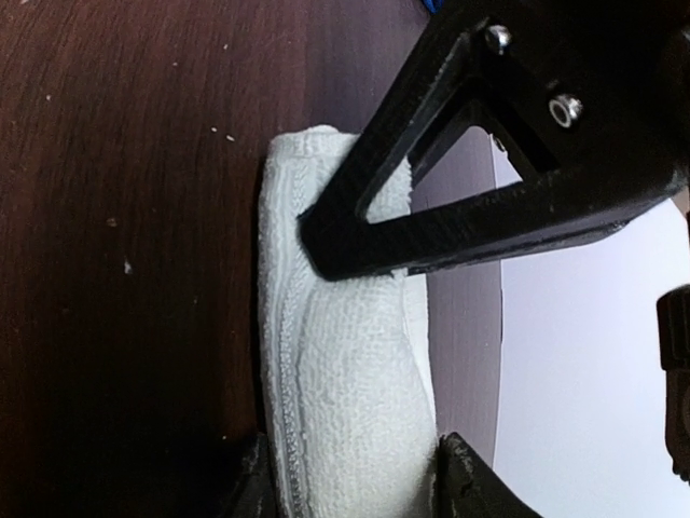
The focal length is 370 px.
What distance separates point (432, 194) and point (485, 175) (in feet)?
0.80

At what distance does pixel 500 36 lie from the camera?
0.204ft

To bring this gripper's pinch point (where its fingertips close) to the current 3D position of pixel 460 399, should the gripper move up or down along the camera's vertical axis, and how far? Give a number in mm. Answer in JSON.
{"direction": "down", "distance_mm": 69}

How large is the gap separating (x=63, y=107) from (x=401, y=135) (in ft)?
0.23

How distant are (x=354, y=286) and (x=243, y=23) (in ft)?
0.28

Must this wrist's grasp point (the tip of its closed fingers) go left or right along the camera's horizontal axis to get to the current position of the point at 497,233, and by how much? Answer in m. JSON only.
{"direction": "right", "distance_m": 0.026}

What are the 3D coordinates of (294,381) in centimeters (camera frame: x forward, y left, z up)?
(7.7, 1.2, -2.7)

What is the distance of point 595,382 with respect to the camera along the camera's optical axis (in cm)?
43.8

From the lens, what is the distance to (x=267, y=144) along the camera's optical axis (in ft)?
0.34

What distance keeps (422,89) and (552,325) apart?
517 millimetres

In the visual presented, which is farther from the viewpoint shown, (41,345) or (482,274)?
(482,274)

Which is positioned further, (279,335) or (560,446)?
(560,446)

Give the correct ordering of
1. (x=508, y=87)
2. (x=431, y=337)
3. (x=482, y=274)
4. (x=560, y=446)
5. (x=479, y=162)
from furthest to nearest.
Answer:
(x=560, y=446) → (x=479, y=162) → (x=482, y=274) → (x=431, y=337) → (x=508, y=87)

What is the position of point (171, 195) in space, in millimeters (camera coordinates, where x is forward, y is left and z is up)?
(76, 41, 14)

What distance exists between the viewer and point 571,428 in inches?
17.53

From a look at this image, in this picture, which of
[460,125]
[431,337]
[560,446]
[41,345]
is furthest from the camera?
[560,446]

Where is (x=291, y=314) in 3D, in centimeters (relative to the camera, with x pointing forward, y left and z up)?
(8.0, 1.3, -1.3)

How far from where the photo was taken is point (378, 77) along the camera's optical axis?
0.580 feet

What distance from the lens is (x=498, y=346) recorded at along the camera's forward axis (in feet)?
1.57

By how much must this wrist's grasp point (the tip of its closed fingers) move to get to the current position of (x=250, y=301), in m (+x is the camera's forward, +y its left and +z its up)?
(0.005, 0.029, 0.042)

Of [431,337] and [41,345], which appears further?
[431,337]

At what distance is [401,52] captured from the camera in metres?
0.21

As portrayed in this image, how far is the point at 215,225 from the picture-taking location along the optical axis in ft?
0.28

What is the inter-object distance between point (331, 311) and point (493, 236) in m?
0.04

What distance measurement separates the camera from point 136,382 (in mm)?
65

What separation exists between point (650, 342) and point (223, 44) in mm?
600

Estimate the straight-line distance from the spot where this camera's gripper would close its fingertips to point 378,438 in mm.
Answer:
24
